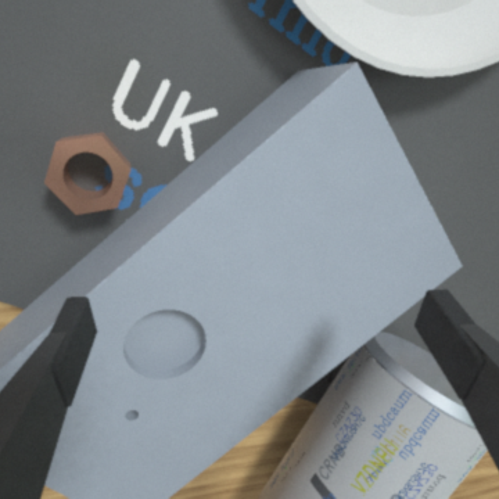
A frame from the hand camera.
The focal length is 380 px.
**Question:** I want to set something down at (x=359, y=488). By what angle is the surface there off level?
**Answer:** 48 degrees

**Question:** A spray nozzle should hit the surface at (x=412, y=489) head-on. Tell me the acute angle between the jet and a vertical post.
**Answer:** 20 degrees

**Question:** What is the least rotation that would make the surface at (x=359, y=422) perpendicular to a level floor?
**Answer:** 16 degrees

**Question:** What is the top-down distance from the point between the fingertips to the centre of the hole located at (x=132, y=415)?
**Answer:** 6 centimeters

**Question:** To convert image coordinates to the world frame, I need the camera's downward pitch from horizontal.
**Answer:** 62 degrees

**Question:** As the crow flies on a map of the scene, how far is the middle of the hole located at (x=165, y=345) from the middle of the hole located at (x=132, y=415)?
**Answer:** 3 centimeters

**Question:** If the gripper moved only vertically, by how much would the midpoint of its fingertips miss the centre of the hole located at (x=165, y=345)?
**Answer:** 3 centimeters

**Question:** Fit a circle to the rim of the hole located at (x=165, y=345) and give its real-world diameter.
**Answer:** 3 centimeters

